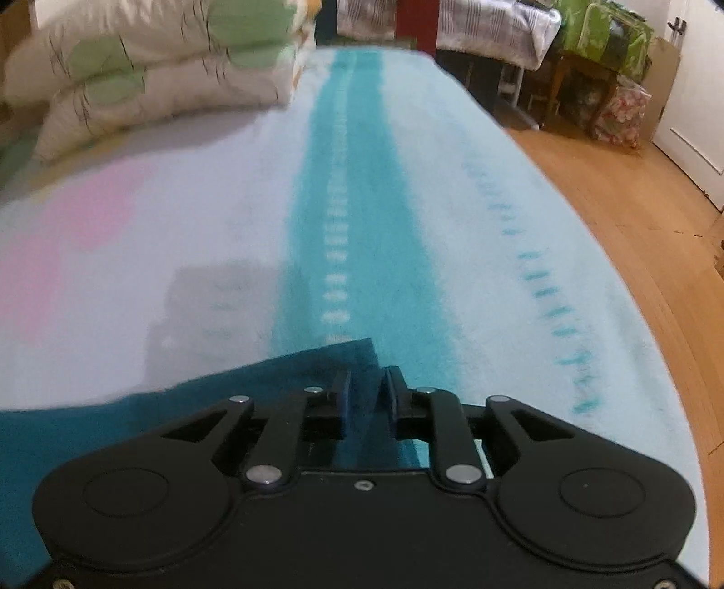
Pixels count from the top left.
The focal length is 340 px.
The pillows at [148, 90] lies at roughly 0.382 metres from the camera.
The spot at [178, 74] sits 0.377 metres from the camera.
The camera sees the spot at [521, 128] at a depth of 1.272 metres.
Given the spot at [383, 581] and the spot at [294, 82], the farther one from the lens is the spot at [294, 82].
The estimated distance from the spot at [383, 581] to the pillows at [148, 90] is 0.601 metres.
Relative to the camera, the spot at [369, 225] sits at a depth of 0.267 metres.
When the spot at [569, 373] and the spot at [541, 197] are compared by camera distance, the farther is the spot at [541, 197].
